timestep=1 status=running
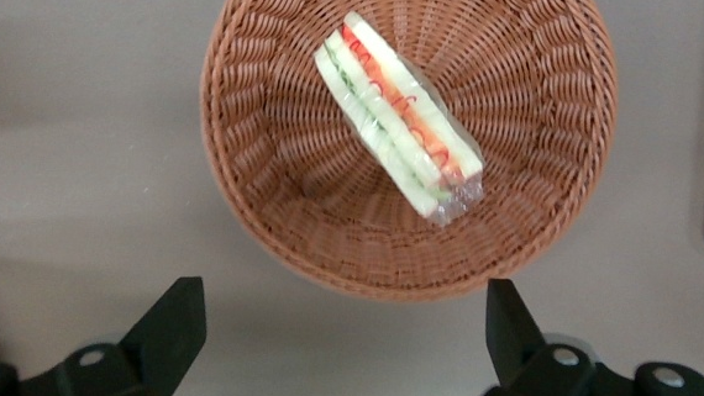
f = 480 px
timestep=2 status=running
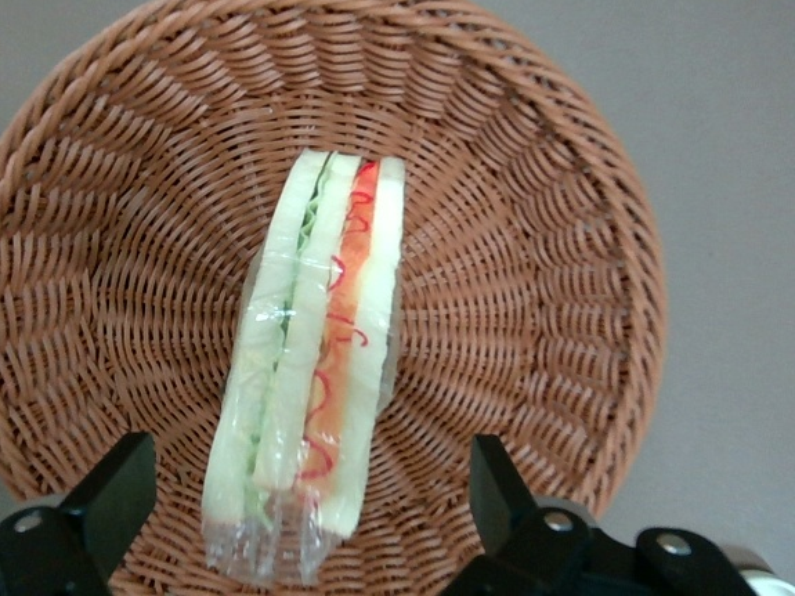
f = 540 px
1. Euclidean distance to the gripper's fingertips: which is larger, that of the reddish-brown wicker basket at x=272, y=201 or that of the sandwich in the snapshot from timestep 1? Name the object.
The reddish-brown wicker basket
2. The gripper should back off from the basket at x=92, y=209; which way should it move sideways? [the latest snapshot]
Right
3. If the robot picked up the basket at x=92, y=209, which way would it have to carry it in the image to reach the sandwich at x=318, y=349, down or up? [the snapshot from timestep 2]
Down
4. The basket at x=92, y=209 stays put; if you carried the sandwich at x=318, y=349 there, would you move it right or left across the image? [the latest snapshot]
Left
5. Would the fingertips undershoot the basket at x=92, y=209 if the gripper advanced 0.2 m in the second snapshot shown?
No
